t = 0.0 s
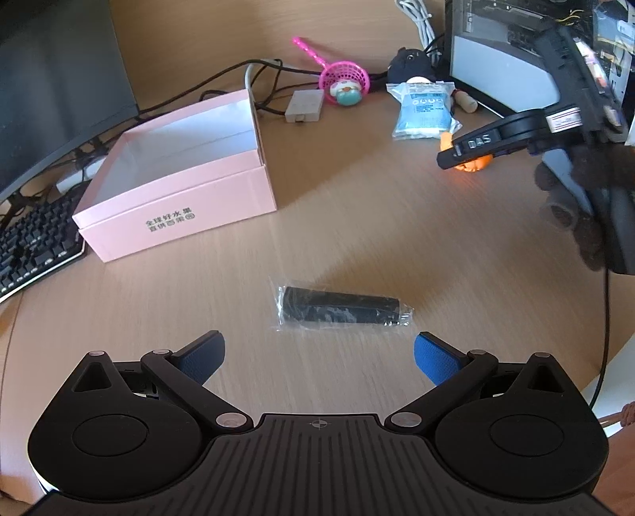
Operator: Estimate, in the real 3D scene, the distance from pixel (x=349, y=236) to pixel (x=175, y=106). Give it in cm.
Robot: approximately 41.4 cm
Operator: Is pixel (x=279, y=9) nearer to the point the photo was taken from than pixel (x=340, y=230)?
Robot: no
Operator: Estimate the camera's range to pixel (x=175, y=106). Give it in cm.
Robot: approximately 42.7 cm
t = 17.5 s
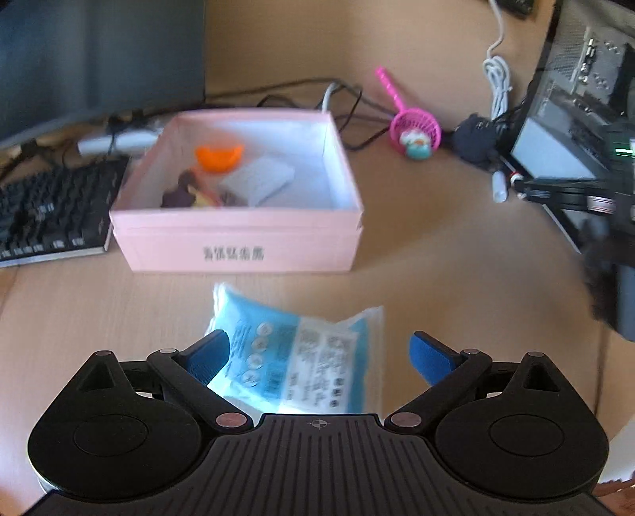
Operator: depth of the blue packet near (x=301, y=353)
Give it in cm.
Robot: approximately 16.5 cm
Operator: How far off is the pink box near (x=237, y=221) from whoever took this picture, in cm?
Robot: approximately 20.9 cm
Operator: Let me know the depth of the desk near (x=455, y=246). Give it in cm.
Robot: approximately 30.9 cm
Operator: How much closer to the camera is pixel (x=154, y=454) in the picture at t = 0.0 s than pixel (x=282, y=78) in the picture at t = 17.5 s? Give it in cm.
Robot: 35.6 cm
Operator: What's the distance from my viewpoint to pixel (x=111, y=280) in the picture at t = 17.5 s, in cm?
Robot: approximately 22.9 cm
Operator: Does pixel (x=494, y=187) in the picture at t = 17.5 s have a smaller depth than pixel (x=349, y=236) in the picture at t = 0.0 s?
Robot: no
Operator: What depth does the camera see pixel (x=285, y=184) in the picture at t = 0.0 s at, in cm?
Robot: approximately 30.9 cm
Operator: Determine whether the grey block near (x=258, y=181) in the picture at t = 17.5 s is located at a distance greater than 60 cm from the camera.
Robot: no
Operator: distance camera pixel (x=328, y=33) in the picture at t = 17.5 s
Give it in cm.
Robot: approximately 35.1 cm
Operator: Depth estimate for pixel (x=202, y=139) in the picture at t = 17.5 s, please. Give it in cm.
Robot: approximately 33.7 cm
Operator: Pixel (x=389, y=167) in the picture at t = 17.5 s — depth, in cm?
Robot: approximately 39.8 cm
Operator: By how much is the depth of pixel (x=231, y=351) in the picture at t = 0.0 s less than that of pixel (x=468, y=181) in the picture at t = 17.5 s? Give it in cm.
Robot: 21.4 cm
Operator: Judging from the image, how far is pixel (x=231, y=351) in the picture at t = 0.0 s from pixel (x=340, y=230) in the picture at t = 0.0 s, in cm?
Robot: approximately 13.5 cm
